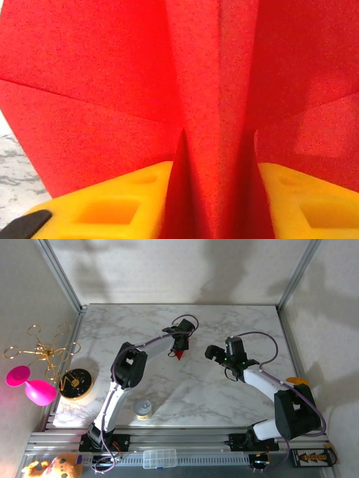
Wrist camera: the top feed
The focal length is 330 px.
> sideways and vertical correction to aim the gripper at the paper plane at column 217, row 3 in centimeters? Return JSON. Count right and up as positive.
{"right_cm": -0.1, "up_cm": 5.4}
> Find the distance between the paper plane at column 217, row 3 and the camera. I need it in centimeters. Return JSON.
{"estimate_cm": 6.3}
